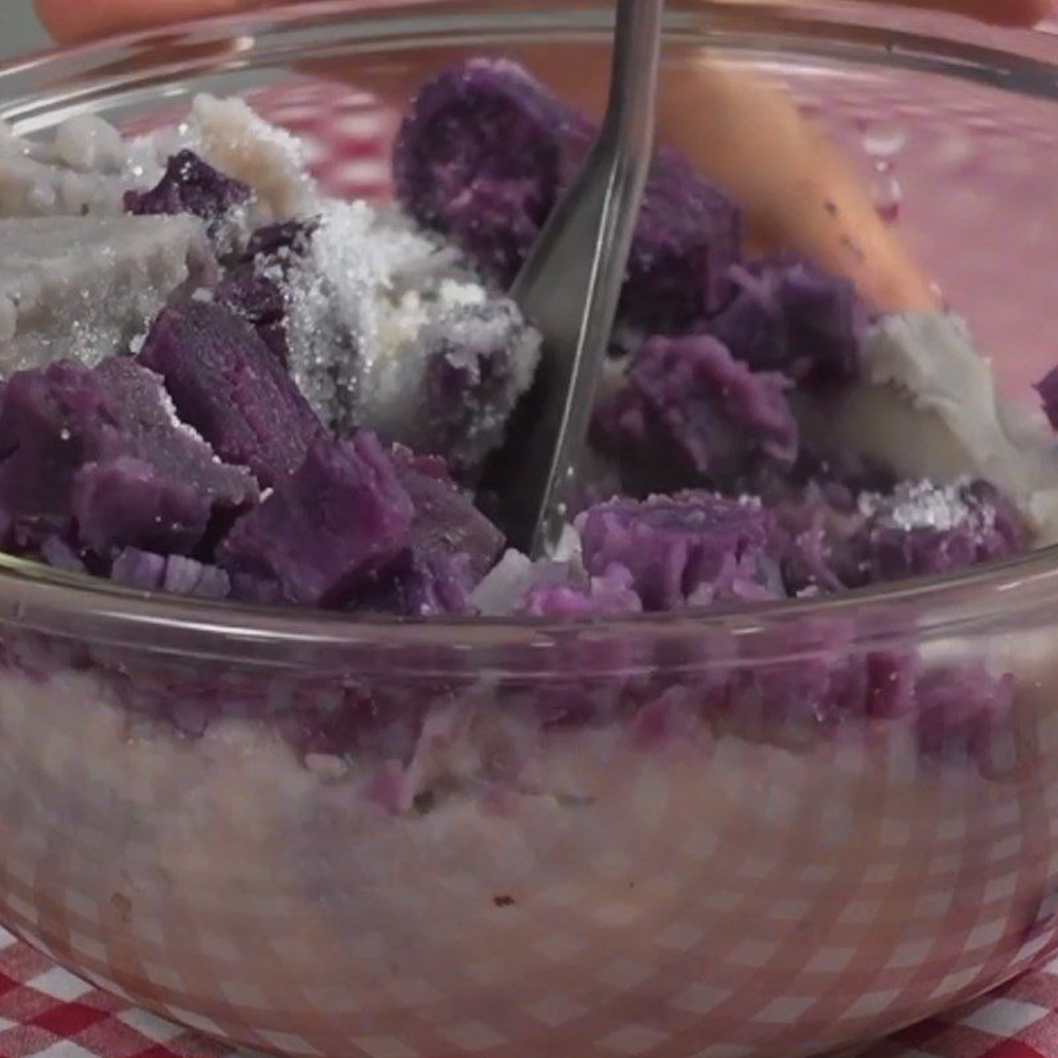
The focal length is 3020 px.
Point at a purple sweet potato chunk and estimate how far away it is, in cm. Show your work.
Position in the image: (527, 168)
Opposite edges: (407, 118), (730, 282)
Size in the image = √((730 − 407)² + (282 − 118)²) = 362 px
Real size ≈ 5.8 cm
Distance from the camera = focal length × real size ÷ size in the image = 3020 × 5.8 ÷ 362 = 48.4 cm
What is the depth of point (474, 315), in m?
0.444
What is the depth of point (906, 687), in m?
0.343
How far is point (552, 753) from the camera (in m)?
0.339
